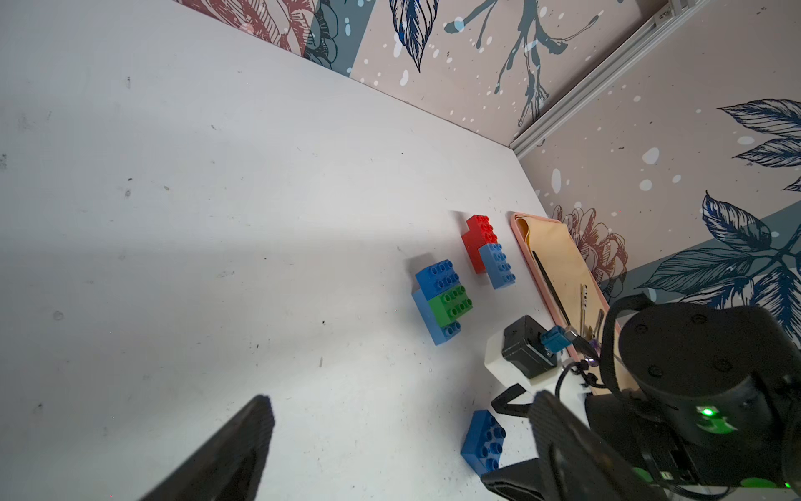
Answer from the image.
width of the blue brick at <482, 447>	3.8 centimetres
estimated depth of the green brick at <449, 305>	32.0 centimetres
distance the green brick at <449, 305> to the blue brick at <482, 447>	13.4 centimetres
